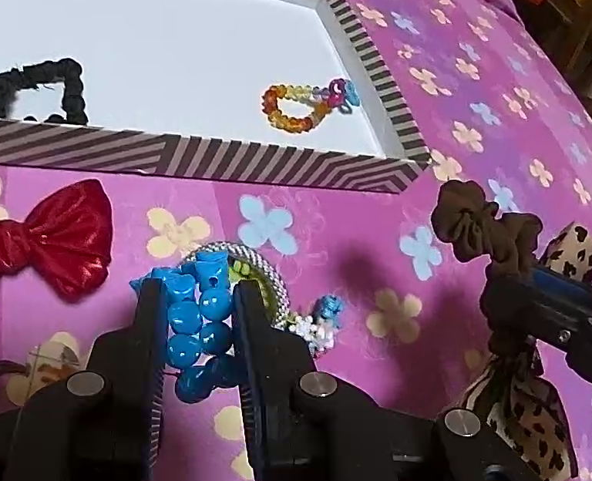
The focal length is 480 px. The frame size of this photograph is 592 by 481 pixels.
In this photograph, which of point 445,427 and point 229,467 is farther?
point 229,467

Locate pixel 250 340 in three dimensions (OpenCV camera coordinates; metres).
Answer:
(-0.009, 0.021, 0.099)

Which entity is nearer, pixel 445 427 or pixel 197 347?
pixel 445 427

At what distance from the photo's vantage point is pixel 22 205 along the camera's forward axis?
0.208m

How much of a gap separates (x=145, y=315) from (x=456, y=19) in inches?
26.54

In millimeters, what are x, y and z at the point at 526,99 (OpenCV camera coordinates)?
(322, -177, 574)

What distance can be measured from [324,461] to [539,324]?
5.36 inches

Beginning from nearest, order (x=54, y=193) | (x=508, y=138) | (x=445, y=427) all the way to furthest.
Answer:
(x=445, y=427), (x=54, y=193), (x=508, y=138)

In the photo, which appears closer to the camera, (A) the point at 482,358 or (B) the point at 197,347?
(B) the point at 197,347

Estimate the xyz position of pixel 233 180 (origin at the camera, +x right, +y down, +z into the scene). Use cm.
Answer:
(-3.6, -3.5, 27.3)

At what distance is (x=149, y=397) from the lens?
7.9cm

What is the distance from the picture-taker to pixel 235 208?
10.54 inches

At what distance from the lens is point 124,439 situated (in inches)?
2.75

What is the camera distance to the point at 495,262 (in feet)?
0.620

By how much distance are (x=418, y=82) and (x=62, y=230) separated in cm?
37.3

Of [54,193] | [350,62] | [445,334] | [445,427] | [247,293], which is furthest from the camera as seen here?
[350,62]

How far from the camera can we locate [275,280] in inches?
9.04

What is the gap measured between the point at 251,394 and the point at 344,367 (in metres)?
0.170

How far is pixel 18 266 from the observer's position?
17.9 centimetres

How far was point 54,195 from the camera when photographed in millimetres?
205

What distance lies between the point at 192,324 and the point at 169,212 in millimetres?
138

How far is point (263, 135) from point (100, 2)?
165mm

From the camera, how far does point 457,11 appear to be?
64.1cm
